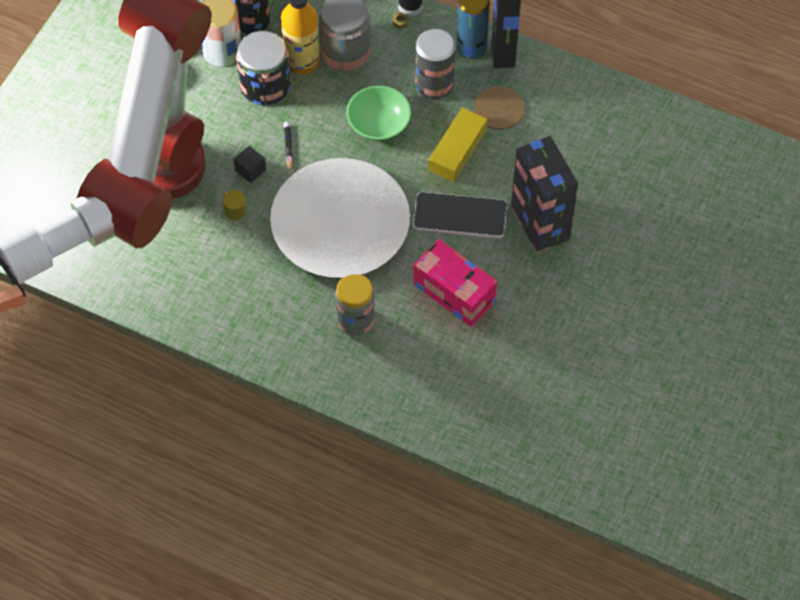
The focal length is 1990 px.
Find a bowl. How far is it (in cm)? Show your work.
Position in the image: (378, 112)
Opposite edges: (358, 92), (398, 132)
Size in the image = sqrt((398 - 358)^2 + (132 - 92)^2) = 57 px
Physical size: about 9.7 cm
Distance from the camera = focal length * physical size / size in the image = 1990 * 9.7 / 57 = 338.6 cm
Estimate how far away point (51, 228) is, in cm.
293.6
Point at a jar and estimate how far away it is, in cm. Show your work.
Position in the image: (263, 68)
Opposite edges: (260, 31), (266, 104)
Size in the image = sqrt((266 - 260)^2 + (104 - 31)^2) = 73 px
Physical size: about 12.5 cm
Distance from the camera = focal length * physical size / size in the image = 1990 * 12.5 / 73 = 340.8 cm
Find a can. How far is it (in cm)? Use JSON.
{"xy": [222, 33], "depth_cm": 338.2}
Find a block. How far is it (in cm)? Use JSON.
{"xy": [250, 164], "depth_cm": 332.6}
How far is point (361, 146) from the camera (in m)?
3.389
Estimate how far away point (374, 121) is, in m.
3.409
